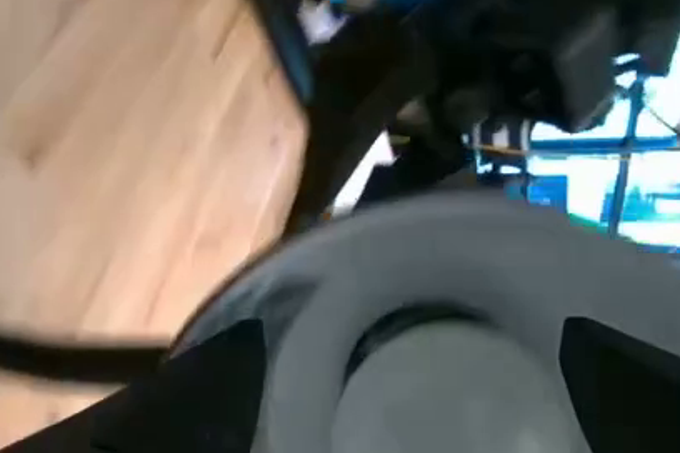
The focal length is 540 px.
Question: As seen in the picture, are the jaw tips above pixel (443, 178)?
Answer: No.

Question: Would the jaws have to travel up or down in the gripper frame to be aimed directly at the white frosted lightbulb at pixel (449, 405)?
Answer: Down.

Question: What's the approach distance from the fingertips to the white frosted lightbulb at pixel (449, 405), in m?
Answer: 0.020 m.

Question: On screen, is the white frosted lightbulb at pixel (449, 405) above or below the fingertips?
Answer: Below.

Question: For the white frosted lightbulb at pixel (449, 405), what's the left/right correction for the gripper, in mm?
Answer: Right 11 mm.

